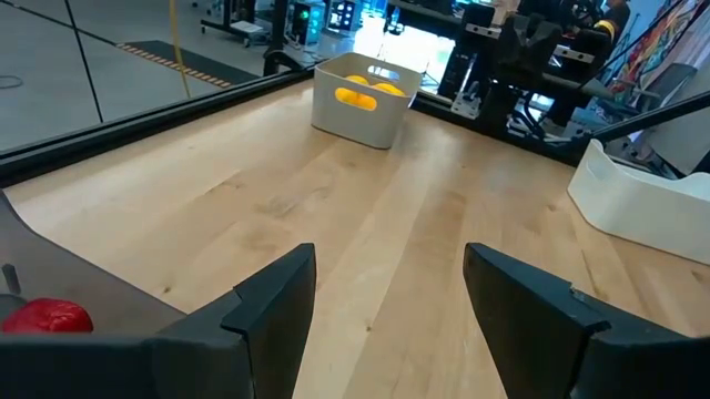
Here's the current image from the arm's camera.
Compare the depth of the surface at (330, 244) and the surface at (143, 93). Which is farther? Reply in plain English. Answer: Between the surface at (330, 244) and the surface at (143, 93), the object deeper in the scene is the surface at (143, 93).
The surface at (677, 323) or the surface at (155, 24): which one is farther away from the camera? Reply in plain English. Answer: Of the two, the surface at (677, 323) and the surface at (155, 24), the farther is the surface at (155, 24).
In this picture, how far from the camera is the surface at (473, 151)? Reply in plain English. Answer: The camera is separated from the surface at (473, 151) by 23.6 inches.
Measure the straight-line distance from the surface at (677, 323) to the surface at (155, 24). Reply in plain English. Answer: The Euclidean distance from the surface at (677, 323) to the surface at (155, 24) measures 195.3 inches.
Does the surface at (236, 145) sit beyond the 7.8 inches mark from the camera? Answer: Yes.
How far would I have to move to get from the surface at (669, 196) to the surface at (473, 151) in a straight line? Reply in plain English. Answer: Taking depth into account, the surface at (669, 196) and the surface at (473, 151) are 10.4 inches apart.
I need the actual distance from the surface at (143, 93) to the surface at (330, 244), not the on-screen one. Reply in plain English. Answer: In the real scene, the surface at (143, 93) and the surface at (330, 244) are separated by 110.5 inches, point to point.
